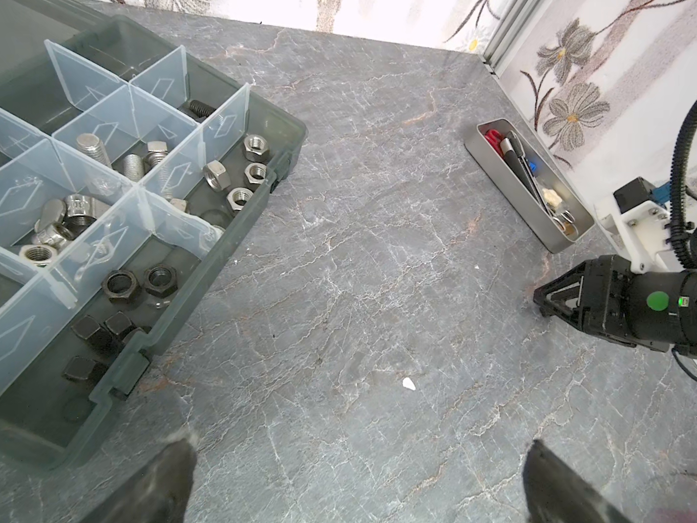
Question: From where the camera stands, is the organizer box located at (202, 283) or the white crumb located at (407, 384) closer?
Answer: It's the organizer box.

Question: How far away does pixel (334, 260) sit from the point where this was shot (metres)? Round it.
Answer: About 0.32 metres.

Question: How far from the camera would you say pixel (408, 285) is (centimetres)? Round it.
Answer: Looks like 34 centimetres.

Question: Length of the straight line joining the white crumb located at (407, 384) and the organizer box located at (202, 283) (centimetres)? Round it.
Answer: They're about 19 centimetres apart.

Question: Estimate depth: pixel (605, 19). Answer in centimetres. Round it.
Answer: Somewhere near 54 centimetres.

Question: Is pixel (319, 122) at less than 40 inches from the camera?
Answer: yes

